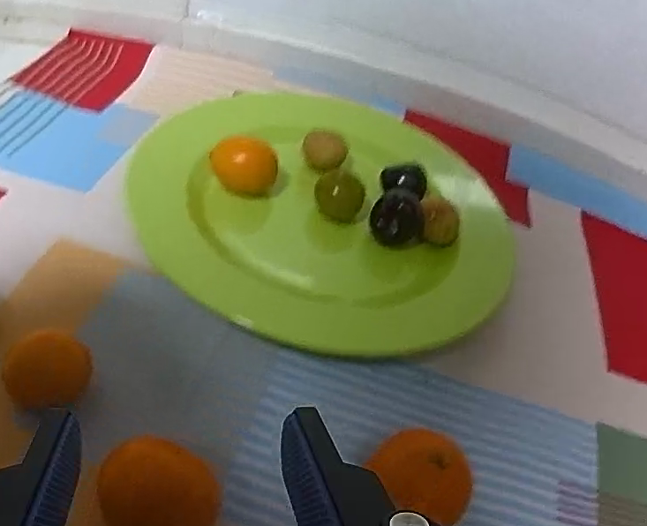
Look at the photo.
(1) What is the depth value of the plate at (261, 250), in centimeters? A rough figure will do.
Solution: Somewhere near 28 cm.
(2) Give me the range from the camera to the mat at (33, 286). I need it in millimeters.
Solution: It's about 232 mm away.
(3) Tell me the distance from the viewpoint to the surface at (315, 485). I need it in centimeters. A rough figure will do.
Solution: 10 cm.
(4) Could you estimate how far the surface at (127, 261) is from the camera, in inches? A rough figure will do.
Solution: Somewhere near 10 in.
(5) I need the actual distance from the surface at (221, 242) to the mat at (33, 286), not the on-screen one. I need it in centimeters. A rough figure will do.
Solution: roughly 10 cm
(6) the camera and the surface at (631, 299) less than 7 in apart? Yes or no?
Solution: no
